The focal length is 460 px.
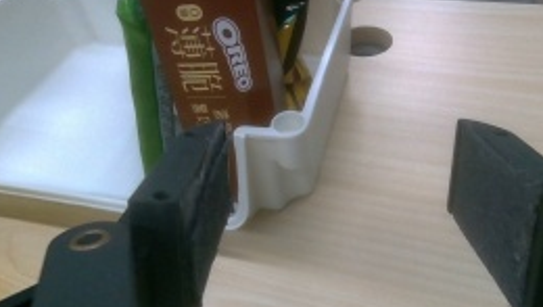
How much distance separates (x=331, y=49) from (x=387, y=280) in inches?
5.25

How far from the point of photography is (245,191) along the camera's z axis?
241 mm

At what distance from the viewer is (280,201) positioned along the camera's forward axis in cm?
27.5

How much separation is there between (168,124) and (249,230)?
8.1cm

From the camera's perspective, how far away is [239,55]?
0.706 ft

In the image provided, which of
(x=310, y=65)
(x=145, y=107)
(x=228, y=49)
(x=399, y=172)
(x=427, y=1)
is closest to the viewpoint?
(x=228, y=49)

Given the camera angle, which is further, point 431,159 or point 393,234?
point 431,159

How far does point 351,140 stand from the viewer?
12.57 inches

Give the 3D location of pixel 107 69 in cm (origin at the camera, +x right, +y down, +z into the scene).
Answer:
(-15.0, -7.8, 42.3)

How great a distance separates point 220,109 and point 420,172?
13.9cm

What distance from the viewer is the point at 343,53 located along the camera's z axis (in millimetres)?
311

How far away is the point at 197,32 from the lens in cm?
20.9

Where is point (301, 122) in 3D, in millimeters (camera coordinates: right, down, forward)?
(16, -16, 226)

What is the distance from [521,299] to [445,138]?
0.814ft

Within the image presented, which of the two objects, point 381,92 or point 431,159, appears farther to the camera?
point 381,92

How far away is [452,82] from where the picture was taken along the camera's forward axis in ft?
1.133

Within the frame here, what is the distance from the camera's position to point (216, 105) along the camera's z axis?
0.238 m

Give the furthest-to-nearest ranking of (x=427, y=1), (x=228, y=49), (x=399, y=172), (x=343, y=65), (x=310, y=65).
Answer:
(x=427, y=1)
(x=310, y=65)
(x=343, y=65)
(x=399, y=172)
(x=228, y=49)

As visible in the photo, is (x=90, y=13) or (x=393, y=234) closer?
(x=393, y=234)

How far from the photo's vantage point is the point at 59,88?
41.3 centimetres

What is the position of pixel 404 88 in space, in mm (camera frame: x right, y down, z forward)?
(105, -51, 349)

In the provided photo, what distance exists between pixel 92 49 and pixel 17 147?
5.13 inches

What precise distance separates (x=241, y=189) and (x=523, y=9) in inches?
13.07
